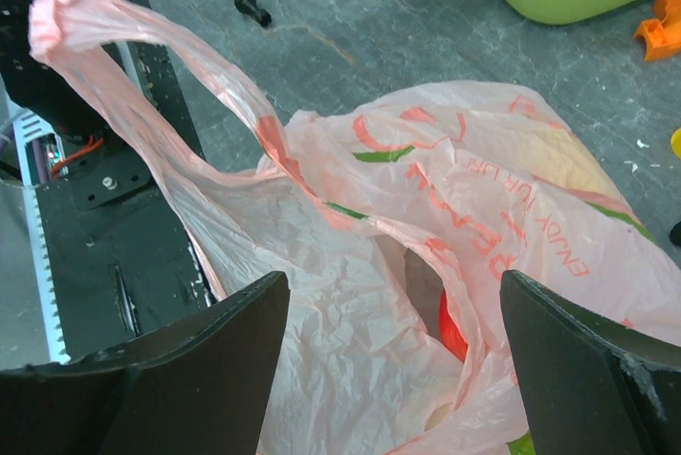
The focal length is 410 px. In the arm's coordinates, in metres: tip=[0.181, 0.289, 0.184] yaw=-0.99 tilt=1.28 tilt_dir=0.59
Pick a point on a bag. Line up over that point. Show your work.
Bag: pixel (451, 171)
Spot straight below the gripper: (406, 333)
Error right in the picture: about 0.029 m
Error up in the picture: about 0.075 m
Picture right, in the arm's axes = (cos(yaw), sin(yaw)) = (cos(-0.99), sin(-0.99)) = (0.549, -0.836)
Picture up, in the arm's axes = (-sin(yaw), cos(yaw)) = (0.836, 0.549)
Move = error right * picture right + error up * picture up = 0.029 * (0.549, -0.836) + 0.075 * (0.836, 0.549) = (0.079, 0.017) m
New position = tip + move = (0.181, 0.289) + (0.079, 0.017) = (0.260, 0.306) m
Length of the move = sqrt(0.079^2 + 0.017^2) = 0.081 m
Lined up to begin with (within 0.02 m)? 0.081 >= 0.02, so no
